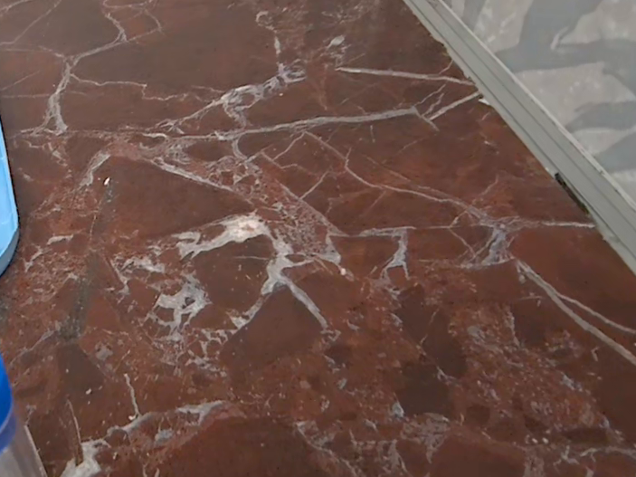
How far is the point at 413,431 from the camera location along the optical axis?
29.1 cm

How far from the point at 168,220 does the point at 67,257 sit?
0.199ft

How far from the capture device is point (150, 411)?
27.0 centimetres

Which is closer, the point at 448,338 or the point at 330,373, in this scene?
the point at 330,373

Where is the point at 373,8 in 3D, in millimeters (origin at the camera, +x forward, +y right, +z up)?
(501, 37, 166)

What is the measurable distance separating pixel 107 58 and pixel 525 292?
296mm

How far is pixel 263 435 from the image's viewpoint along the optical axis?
0.275 metres

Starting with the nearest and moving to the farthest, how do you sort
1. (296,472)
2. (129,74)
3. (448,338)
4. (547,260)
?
(296,472) → (448,338) → (547,260) → (129,74)

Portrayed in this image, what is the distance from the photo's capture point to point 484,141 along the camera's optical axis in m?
0.415

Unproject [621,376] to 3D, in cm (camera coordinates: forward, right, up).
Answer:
(32.6, 12.1, -5.4)

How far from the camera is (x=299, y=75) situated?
43.6 centimetres

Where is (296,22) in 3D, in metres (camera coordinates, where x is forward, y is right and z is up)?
(0.480, -0.019, 0.155)

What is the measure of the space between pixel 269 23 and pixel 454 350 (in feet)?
0.888

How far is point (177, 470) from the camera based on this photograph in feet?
0.845

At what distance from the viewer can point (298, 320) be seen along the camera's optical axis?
313 millimetres

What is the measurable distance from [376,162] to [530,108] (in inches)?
6.95

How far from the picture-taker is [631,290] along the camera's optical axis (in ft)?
1.175

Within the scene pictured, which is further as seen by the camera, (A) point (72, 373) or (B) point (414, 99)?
(B) point (414, 99)

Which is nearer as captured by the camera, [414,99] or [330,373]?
[330,373]

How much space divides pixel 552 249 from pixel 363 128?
11.7 cm

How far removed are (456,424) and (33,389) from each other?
0.605 ft

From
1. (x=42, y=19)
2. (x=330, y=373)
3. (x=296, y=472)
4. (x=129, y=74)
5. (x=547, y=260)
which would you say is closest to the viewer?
(x=296, y=472)

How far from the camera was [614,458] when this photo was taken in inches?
11.85
